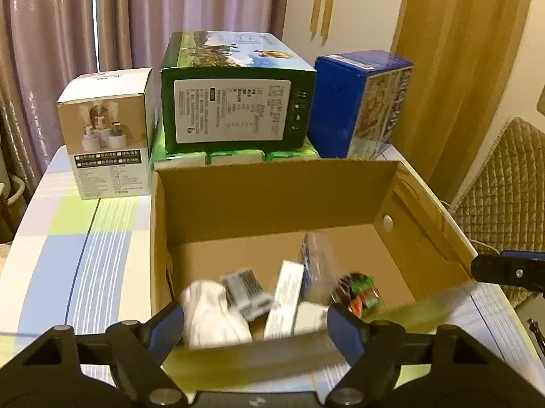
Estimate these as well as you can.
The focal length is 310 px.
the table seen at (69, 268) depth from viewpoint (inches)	14.8
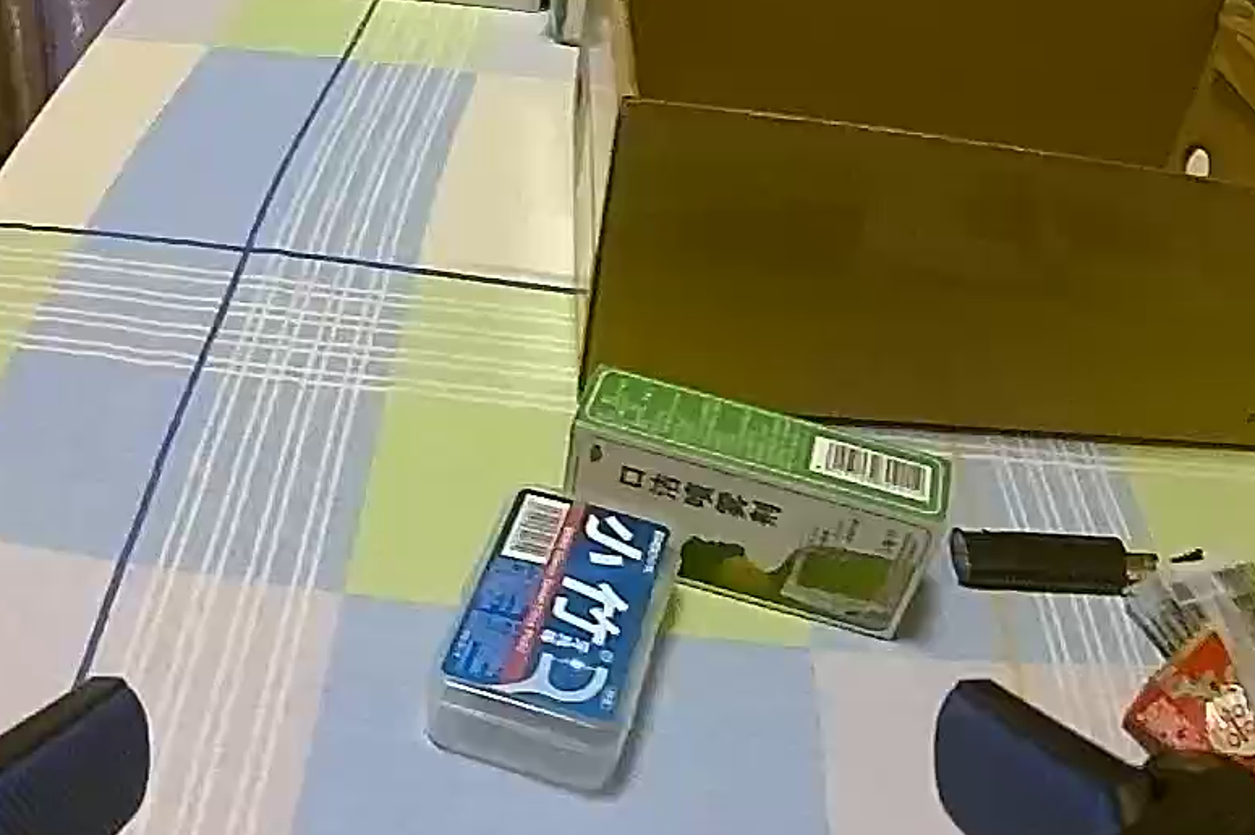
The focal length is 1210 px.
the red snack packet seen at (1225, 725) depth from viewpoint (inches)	12.7
